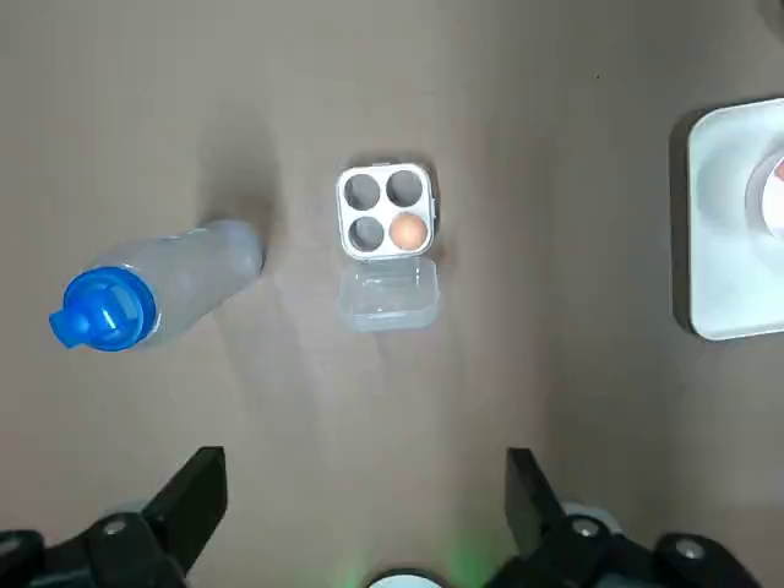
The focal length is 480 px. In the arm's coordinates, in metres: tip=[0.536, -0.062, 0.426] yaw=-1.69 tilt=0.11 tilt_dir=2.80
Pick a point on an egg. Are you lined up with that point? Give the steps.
Egg: pixel (409, 230)
Going straight down, the gripper lands at: (400, 265)
Offset right in the picture ≈ 0.011 m
Offset up in the picture ≈ 0.042 m
Picture right, in the arm's axes = (cos(yaw), sin(yaw)) = (cos(-1.69), sin(-1.69)) = (-0.119, -0.993)
Picture up, in the arm's axes = (-sin(yaw), cos(yaw)) = (0.993, -0.119)
Move = offset right × picture right + offset up × picture up = 0.011 × (-0.119, -0.993) + 0.042 × (0.993, -0.119) = (0.040, -0.016) m
Goal = tip + move = (0.536, -0.062) + (0.040, -0.016) = (0.576, -0.078) m
Distance to move = √(0.040² + (-0.016)²) = 0.043 m
Lined up (within 0.02 m)? 0.043 ≥ 0.02, so no
